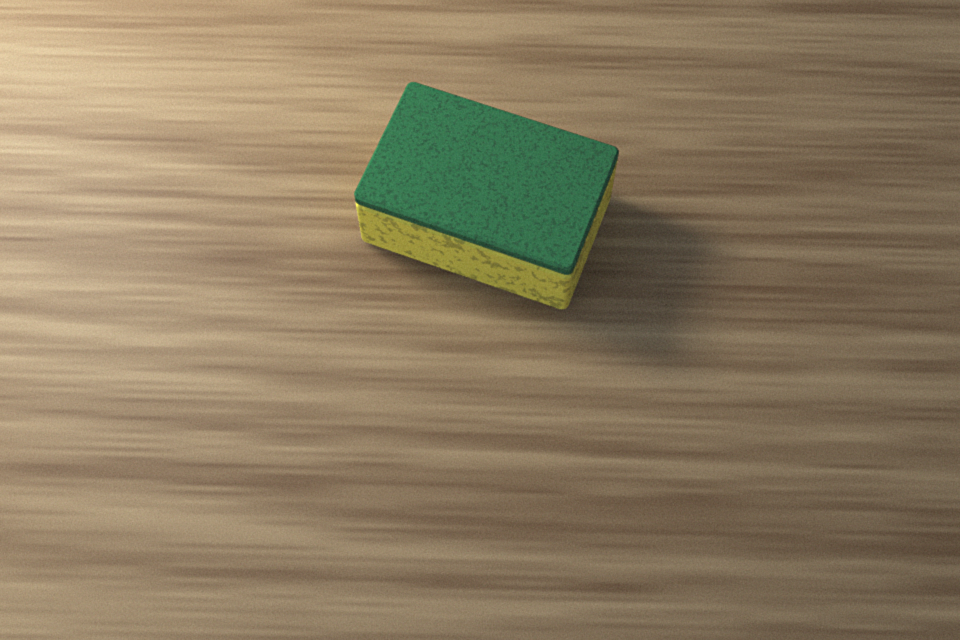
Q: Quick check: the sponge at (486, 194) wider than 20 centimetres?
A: No.
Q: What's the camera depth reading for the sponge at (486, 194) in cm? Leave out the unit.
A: 48.2
